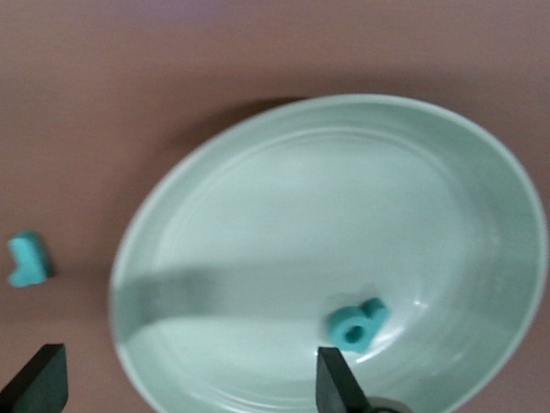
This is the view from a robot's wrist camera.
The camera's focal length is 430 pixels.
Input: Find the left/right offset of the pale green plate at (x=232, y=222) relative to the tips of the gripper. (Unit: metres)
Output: right: 0.015 metres
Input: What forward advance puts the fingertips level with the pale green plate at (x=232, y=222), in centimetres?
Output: 3.6 centimetres
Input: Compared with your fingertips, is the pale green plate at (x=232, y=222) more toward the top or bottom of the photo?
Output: top
